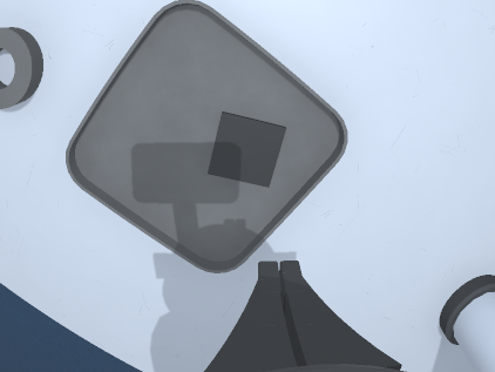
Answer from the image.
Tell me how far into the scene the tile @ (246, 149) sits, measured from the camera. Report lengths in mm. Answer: 277 millimeters
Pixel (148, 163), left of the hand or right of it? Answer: left
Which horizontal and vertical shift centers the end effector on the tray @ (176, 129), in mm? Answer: left: 61 millimeters and up: 15 millimeters
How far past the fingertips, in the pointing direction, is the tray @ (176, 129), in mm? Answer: 157 millimeters
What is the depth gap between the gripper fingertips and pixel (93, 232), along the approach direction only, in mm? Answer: 155 millimeters
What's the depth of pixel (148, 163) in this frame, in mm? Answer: 283 millimeters
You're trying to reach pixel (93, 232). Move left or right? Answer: left
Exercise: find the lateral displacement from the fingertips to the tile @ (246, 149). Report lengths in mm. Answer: left: 9 millimeters
